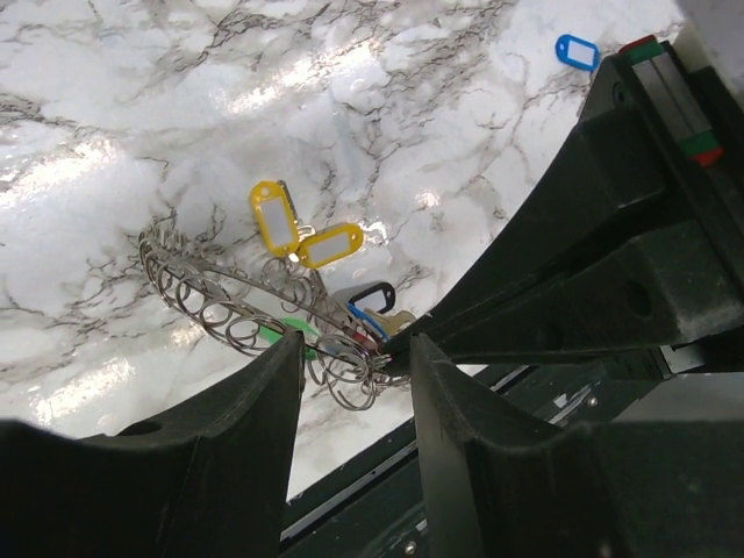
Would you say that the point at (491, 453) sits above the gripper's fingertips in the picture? No.
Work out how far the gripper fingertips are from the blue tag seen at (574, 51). 35.9 cm.
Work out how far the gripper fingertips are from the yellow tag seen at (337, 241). 17.4 cm.
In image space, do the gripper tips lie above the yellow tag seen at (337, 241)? No.
